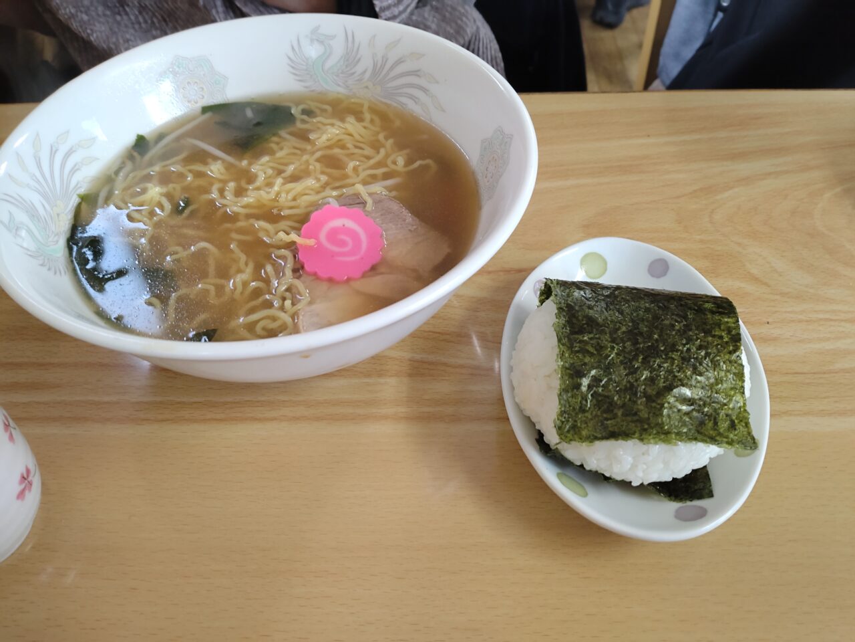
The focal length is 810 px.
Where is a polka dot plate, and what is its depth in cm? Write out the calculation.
Position in the image: (592, 487)
Opposite edges: (582, 243), (680, 538)
Size in the image = √((680 − 582)² + (538 − 243)²) = 311 px
True size ≈ 13.1 cm
Distance from the camera = focal length × true size ÷ size in the image = 810 × 13.1 ÷ 311 = 34.1 cm
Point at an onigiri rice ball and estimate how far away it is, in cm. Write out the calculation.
Position in the image: (598, 453)
Opposite edges: (512, 355), (680, 477)
Size in the image = √((680 − 512)² + (477 − 355)²) = 208 px
True size ≈ 8.6 cm
Distance from the camera = focal length × true size ÷ size in the image = 810 × 8.6 ÷ 208 = 33.5 cm
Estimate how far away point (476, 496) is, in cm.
34.9
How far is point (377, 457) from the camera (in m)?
0.360
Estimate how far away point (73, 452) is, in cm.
35.9
